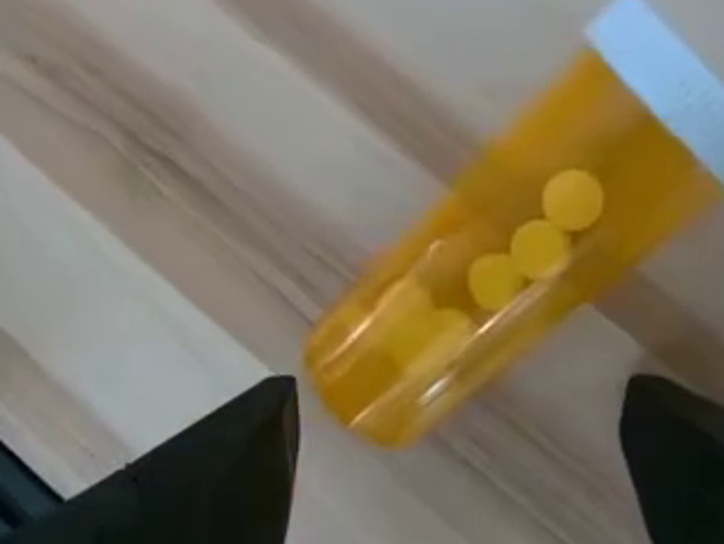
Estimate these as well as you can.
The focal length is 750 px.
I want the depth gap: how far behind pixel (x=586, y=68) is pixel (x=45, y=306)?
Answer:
Estimated 4 centimeters.
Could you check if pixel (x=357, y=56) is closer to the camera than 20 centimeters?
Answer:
Yes.
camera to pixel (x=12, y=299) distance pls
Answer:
13 centimeters from the camera.
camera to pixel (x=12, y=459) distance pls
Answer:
Pixel (x=12, y=459) sits about 14 centimeters away.
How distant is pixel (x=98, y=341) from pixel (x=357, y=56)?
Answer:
~7 centimeters
